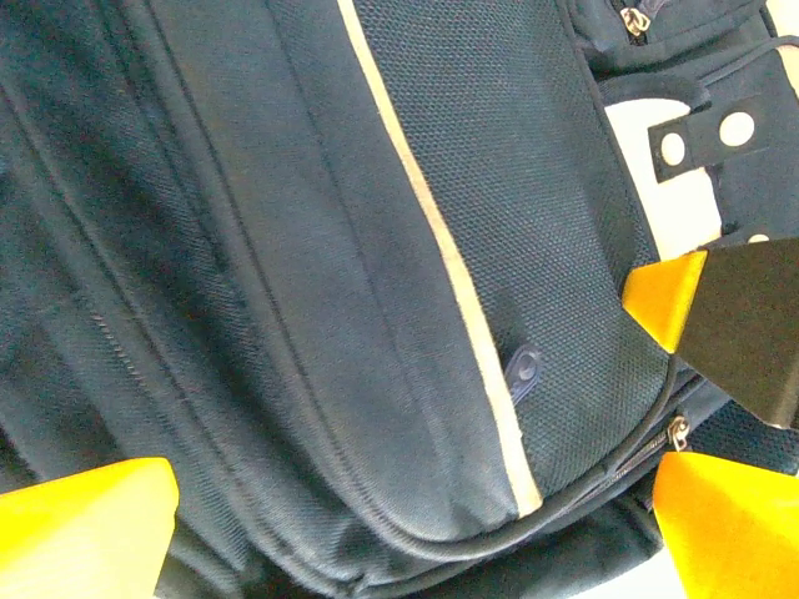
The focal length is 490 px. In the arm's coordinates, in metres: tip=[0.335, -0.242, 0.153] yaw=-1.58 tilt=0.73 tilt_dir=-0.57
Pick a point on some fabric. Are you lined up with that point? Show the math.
Fabric: pixel (251, 276)
Where the gripper would land if lowered vertically: (353, 455)
Offset right in the image ≈ -0.026 m
Offset up in the image ≈ 0.042 m
Image right, in the arm's axes = (cos(yaw), sin(yaw)) = (cos(-1.58), sin(-1.58)) = (-0.009, -1.000)
Image up, in the arm's axes = (-sin(yaw), cos(yaw)) = (1.000, -0.009)
Move = offset right · image right + offset up · image up = -0.026 · (-0.009, -1.000) + 0.042 · (1.000, -0.009) = (0.042, 0.026) m
Target = tip + move = (0.335, -0.242) + (0.042, 0.026) = (0.377, -0.216) m
Length of the move = √(0.042² + 0.026²) = 0.049 m
Lined up (within 0.02 m)? 0.049 ≥ 0.02, so no
